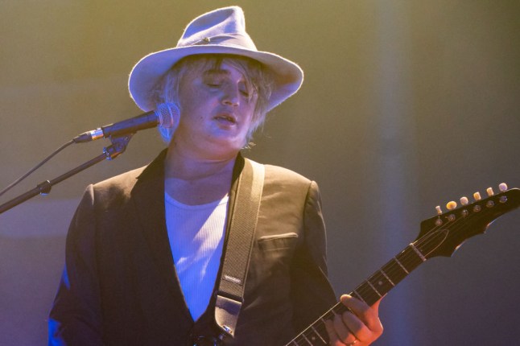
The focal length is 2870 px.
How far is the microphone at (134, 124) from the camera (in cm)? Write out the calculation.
Edges: (79, 134), (175, 128)
Actual span across the view: about 18.3 cm
Span in pixels = sqrt((175 - 79)^2 + (134 - 128)^2) = 96 px
Depth = focal length * actual span / span in pixels = 2870 * 18.3 / 96 = 547.1 cm
